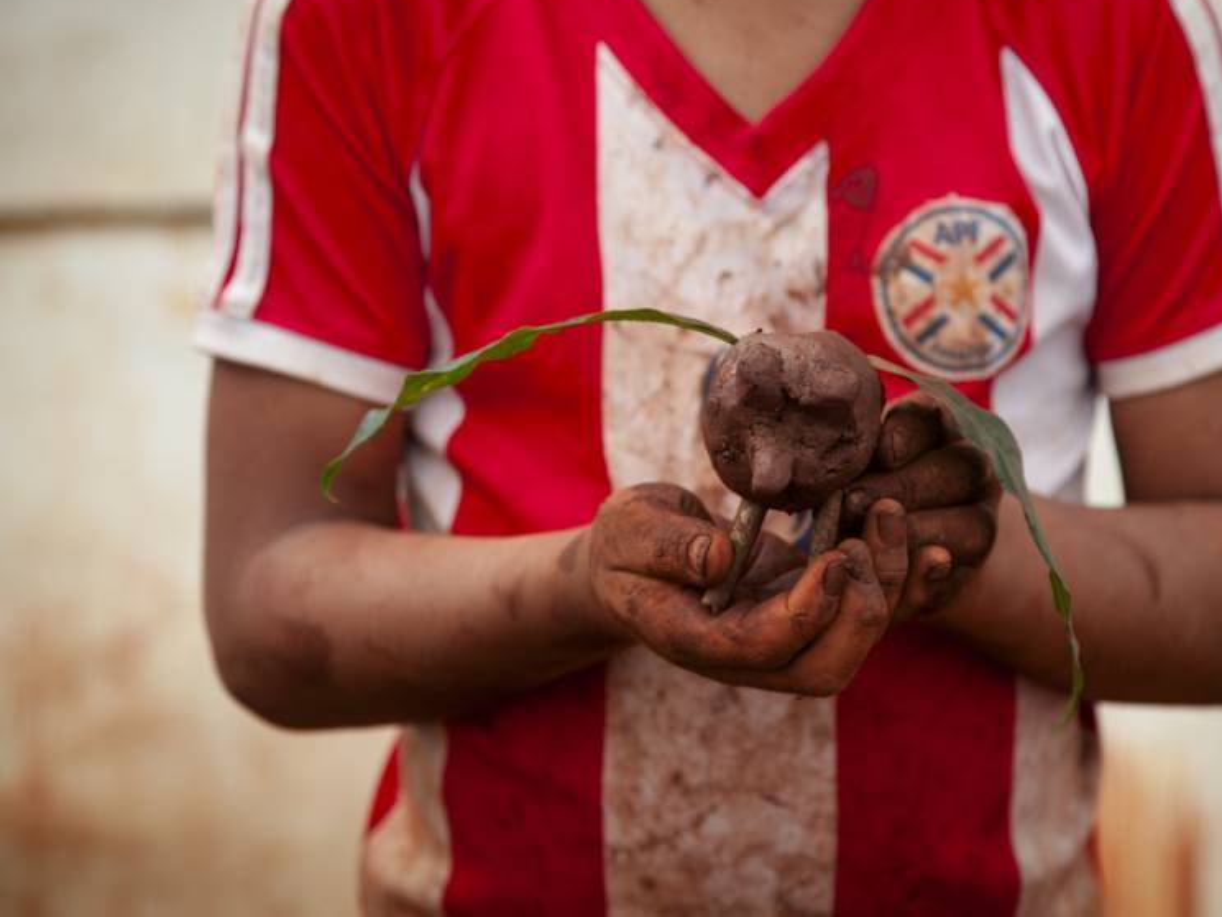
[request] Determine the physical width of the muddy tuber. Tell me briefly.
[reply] 5.1 centimetres wide.
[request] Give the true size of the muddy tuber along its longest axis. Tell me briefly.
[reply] Maybe 8.6 centimetres.
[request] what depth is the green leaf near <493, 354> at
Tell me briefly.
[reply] Depth: 88.8 centimetres.
